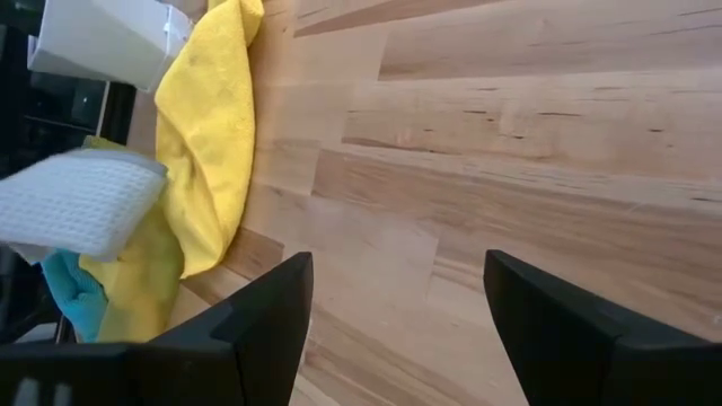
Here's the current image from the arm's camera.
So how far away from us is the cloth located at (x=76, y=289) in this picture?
about 373 millimeters
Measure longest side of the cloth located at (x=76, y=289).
about 84 millimeters
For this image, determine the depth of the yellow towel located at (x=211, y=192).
about 339 millimeters
